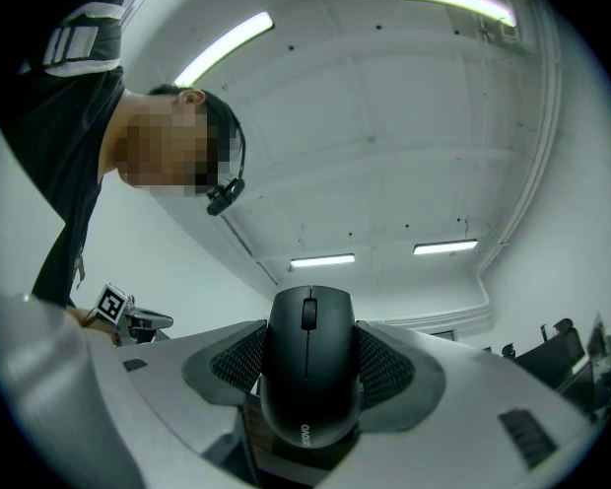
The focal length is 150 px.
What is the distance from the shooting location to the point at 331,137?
175.6 cm

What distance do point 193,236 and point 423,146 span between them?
3.786 meters

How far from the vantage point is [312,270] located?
389.4 cm

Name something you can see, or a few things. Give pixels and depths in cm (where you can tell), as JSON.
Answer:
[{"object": "person", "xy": [62, 123]}, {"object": "mouse", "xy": [308, 333]}, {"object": "ceiling", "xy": [386, 142], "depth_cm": 162.1}]

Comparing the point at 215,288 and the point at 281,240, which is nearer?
the point at 215,288

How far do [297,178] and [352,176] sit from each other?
32.91 inches

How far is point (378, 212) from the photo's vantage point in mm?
2402

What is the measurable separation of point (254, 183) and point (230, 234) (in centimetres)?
130.2

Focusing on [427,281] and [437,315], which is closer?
[437,315]

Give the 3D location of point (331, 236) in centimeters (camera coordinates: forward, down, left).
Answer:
(297.5, -17.0, -52.8)

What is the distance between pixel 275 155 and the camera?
206.0cm

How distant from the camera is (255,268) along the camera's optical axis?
3734 millimetres

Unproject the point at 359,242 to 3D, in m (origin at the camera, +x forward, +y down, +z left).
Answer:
(2.884, -0.051, -1.078)

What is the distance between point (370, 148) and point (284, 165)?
1.274 meters

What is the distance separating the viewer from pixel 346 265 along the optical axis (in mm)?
3488

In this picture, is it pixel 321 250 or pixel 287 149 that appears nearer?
pixel 287 149

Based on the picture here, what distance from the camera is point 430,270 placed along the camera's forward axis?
2.896 metres

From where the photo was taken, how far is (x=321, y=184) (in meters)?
2.295
